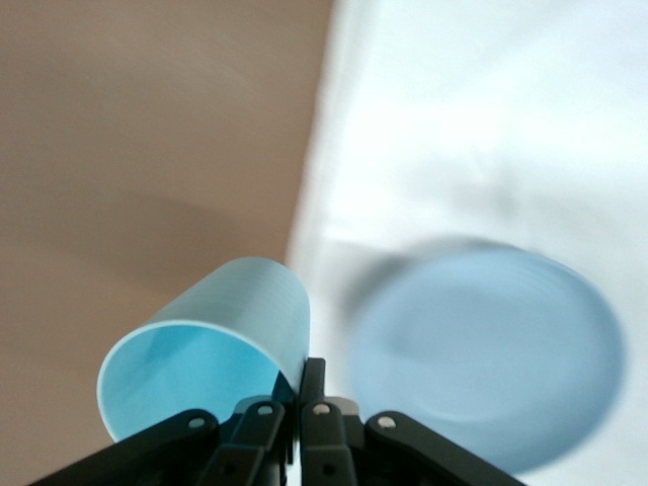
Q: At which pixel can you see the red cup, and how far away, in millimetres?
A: I'd need a view that shows the red cup, and this one doesn't.
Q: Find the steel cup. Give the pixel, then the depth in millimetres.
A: I can't spot any steel cup.
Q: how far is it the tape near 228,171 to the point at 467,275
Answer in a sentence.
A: I can't find the tape in this picture.
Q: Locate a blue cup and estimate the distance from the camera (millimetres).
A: 214,339, 199 mm
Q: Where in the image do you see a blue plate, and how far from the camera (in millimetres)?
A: 486,354, 297 mm
